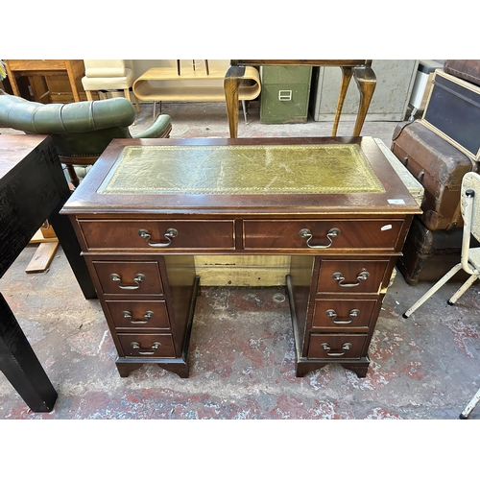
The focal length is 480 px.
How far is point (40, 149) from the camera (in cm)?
171.6
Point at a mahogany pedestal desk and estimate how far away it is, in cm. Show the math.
Location: (240, 218)
Edges: (79, 238), (404, 235)
Apparent size = sqrt((404 - 79)^2 + (238 - 235)^2) = 325 px
Real size ≈ 104.4 cm
Depth = focal length * real size / apparent size = 480 * 104.4 / 325 = 154.2 cm
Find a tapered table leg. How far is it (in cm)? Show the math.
Location: (232, 96)
Edges: (231, 137), (233, 65)
Apparent size = sqrt((233 - 231)^2 + (137 - 65)^2) = 72 px
Real size ≈ 28.5 cm
Depth = focal length * real size / apparent size = 480 * 28.5 / 72 = 190.0 cm
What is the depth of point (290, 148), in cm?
171.6
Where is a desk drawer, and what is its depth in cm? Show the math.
Location: (321, 235)
Edges: (244, 235), (397, 233)
Apparent size = sqrt((397 - 244)^2 + (235 - 233)^2) = 153 px
Real size ≈ 46.6 cm
Depth = focal length * real size / apparent size = 480 * 46.6 / 153 = 146.2 cm
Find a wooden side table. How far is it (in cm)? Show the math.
Location: (347, 75)
Edges: (224, 86), (375, 84)
Apparent size = sqrt((375 - 224)^2 + (86 - 84)^2) = 151 px
Real size ≈ 59.7 cm
Depth = focal length * real size / apparent size = 480 * 59.7 / 151 = 189.8 cm
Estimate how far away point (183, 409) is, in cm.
177.0
